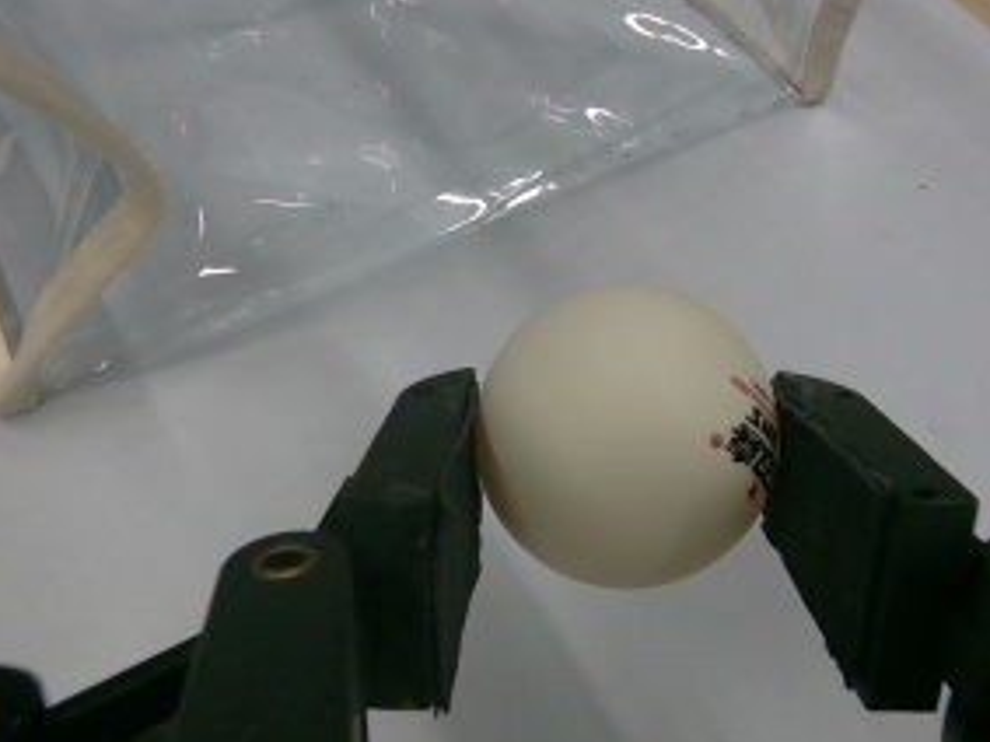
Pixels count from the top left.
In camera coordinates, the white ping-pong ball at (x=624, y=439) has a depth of 8 cm.
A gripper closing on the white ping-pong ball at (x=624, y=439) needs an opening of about 3 cm.
